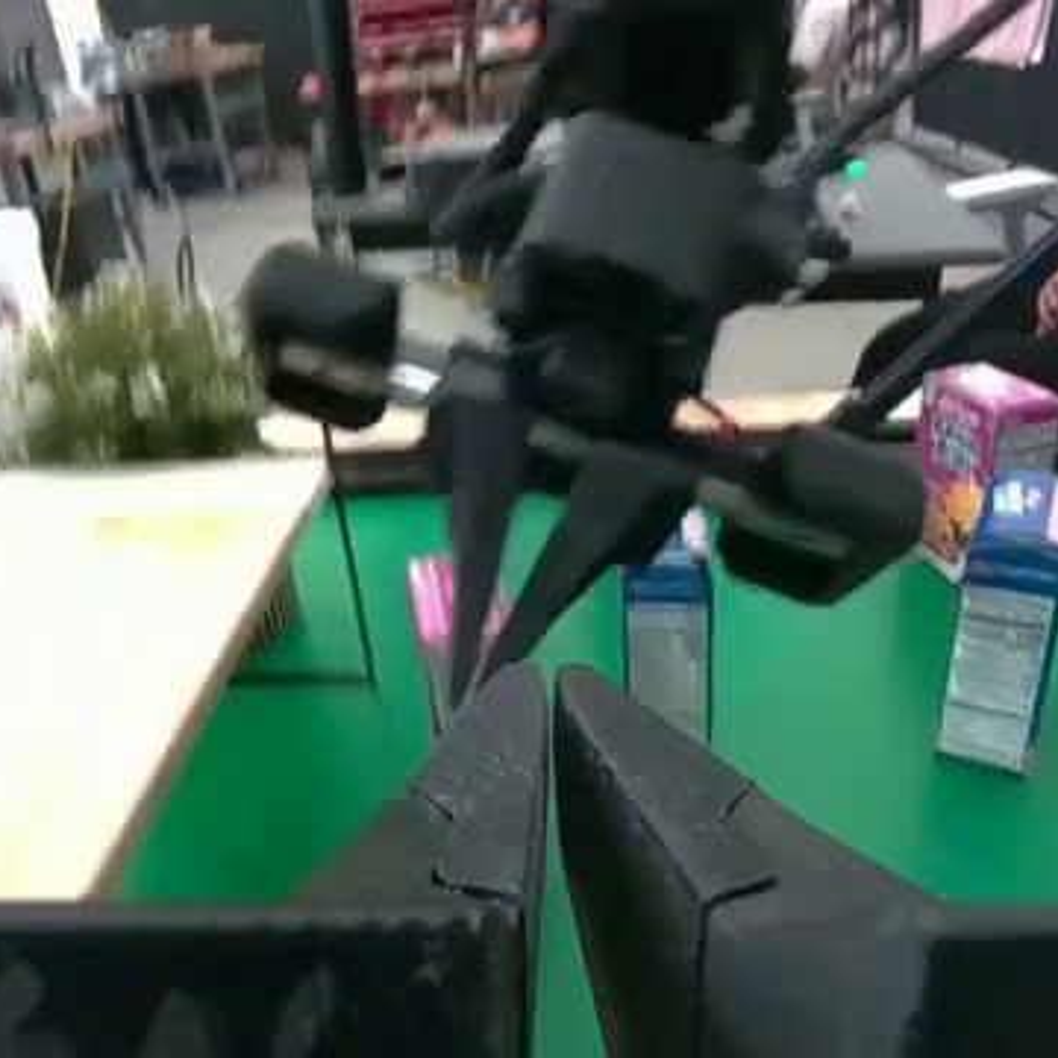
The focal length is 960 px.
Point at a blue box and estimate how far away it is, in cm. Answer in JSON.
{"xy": [1024, 545], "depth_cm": 40.2}
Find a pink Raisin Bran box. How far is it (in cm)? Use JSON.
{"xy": [991, 415], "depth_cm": 52.6}
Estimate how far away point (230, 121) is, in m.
5.001
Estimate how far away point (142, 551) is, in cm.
43.2
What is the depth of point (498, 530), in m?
0.246
